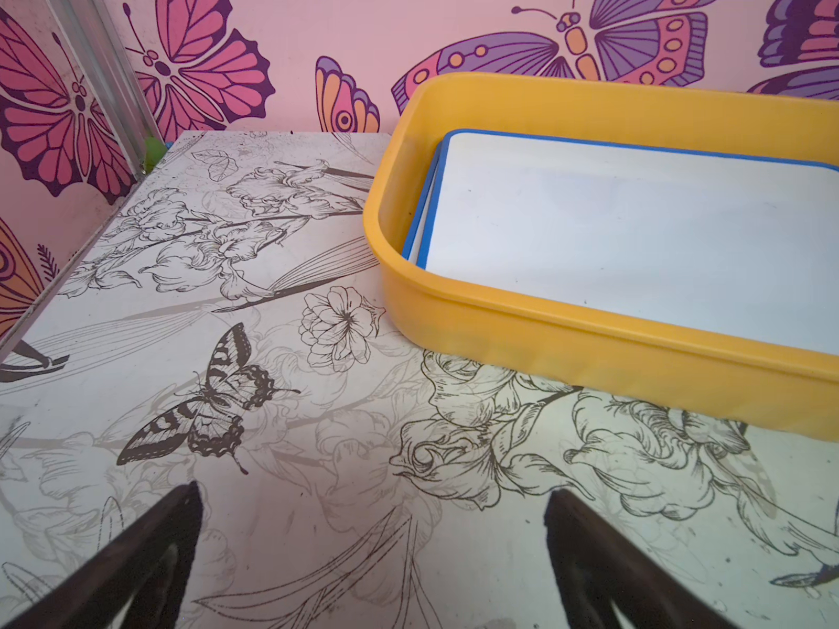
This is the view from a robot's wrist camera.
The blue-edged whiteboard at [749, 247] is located 28.2 cm from the end effector's fingertips.
